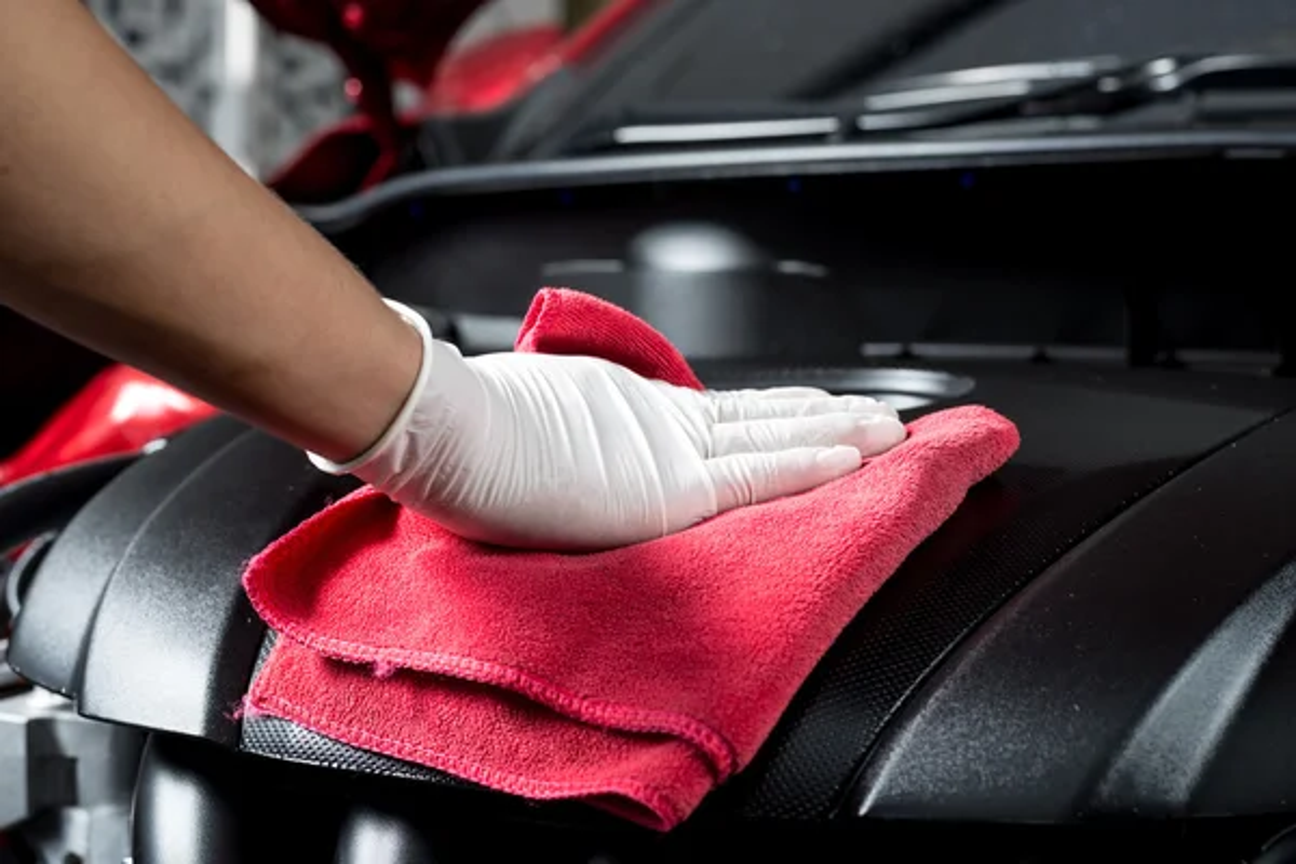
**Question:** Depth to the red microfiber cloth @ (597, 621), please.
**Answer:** I'd say 76 cm.

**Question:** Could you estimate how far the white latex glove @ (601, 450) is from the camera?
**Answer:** About 83 cm from the camera.

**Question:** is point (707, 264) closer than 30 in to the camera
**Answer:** No

